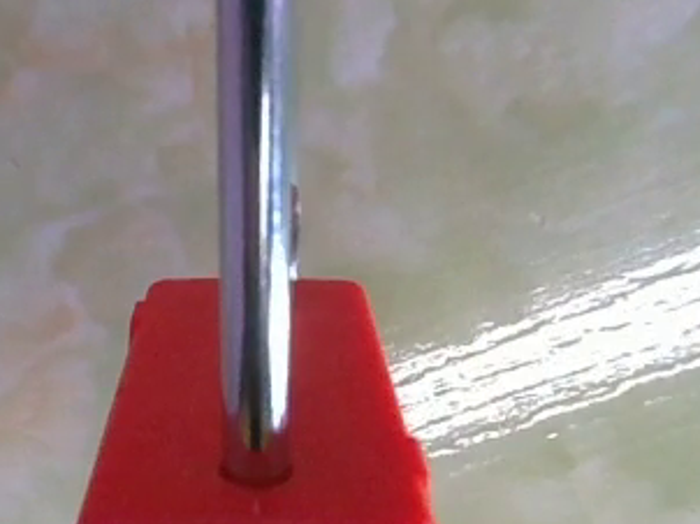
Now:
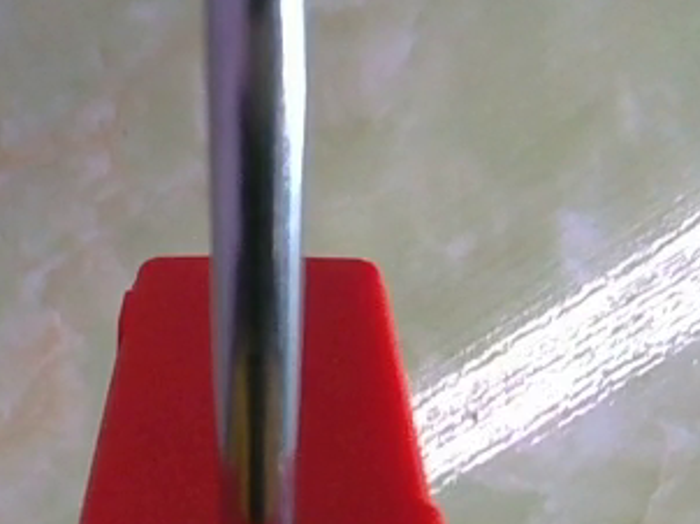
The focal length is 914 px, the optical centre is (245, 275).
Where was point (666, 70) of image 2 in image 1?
out of view
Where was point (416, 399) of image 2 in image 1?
[553, 509]
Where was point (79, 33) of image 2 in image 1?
out of view
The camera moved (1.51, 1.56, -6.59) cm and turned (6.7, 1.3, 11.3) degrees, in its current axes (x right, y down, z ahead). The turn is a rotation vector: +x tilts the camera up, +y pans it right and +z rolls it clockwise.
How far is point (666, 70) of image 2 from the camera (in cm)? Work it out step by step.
Same point in image 1: out of view, so can't triangulate
Depth ≈ 18.9 cm
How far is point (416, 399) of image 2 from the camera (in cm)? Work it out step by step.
Same point in image 1: (553, 509)
Lens distortion: small
Corrected for the turn = (553, 509) rotated by (-6.7, -1.3, -11.3) degrees = (592, 558)
Shift in x = 592 - 416 = 176 px
Pixels from centre = 592 - 245 = 347 px
Depth = (focal length · move right - pixels from centre · move ahead) / shift = (914 · 1.51 - 347 · (-6.59)) / 176 = (1380.14 - (-2286.73)) / 176 = 3666.87 / 176 = 20.8 cm
